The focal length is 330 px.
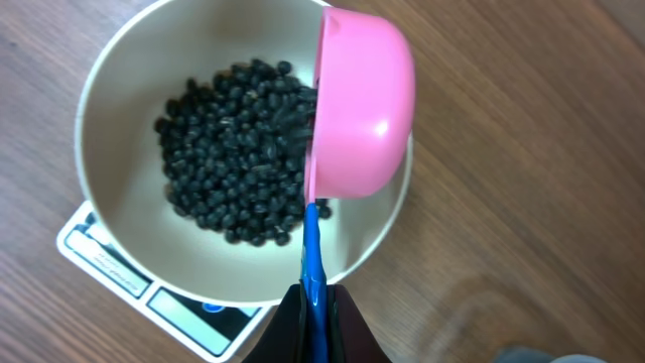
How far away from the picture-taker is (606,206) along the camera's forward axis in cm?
31.3

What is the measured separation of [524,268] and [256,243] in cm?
24.8

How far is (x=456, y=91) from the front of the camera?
29.6 cm

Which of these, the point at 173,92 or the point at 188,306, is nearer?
the point at 173,92

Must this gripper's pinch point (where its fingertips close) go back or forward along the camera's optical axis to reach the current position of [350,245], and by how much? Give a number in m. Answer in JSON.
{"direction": "forward", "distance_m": 0.094}

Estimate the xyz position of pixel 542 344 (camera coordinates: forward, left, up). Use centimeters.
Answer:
(29.9, -20.7, -15.1)

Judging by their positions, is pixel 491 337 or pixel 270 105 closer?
pixel 270 105

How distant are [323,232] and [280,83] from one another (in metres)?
0.10

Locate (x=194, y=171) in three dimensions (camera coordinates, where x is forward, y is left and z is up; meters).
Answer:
(0.209, 0.080, 0.006)

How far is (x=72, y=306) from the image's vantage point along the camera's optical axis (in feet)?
0.80

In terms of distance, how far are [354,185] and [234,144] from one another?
11.4cm

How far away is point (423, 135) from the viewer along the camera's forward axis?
11.40 inches

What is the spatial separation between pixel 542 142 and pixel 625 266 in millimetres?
147

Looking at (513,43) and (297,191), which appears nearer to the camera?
(297,191)

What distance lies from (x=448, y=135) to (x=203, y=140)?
0.21 m

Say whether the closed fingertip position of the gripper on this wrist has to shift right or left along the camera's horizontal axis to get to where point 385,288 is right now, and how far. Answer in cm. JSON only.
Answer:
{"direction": "right", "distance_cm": 5.7}

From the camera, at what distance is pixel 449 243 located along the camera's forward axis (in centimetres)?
28.9

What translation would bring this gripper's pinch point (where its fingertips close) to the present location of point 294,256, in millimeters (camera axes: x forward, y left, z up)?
(118, 16, -14)

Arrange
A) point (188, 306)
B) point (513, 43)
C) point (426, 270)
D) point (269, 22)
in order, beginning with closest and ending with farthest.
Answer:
point (269, 22) → point (188, 306) → point (426, 270) → point (513, 43)

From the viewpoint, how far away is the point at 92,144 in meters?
0.16

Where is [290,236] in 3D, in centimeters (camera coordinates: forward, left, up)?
(22.6, 2.0, -3.8)

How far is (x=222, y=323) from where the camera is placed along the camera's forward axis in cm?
24.1

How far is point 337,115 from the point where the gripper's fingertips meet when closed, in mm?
57

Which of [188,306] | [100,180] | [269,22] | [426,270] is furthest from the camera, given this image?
[426,270]

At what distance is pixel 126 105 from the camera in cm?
18.1

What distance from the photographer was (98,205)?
0.513 ft

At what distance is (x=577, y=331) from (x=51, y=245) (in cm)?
45.9
